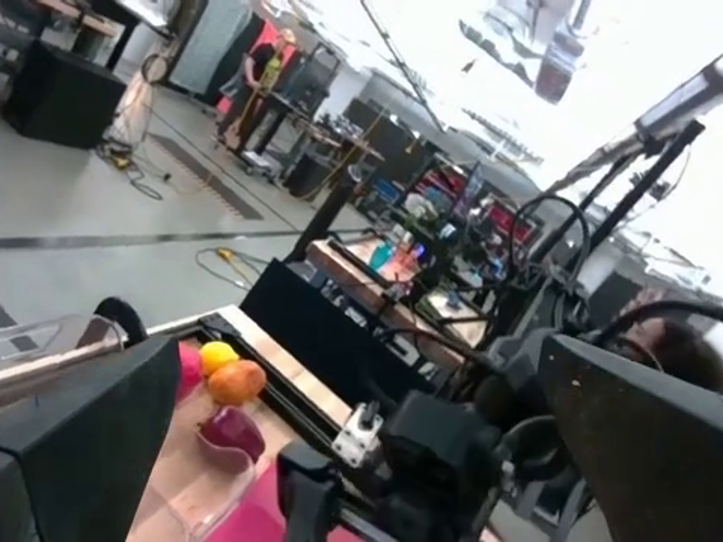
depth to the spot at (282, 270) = 6.0 feet.
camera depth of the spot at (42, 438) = 0.2 feet.
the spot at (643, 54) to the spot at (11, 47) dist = 14.0 feet.
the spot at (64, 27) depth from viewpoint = 10.4 feet.
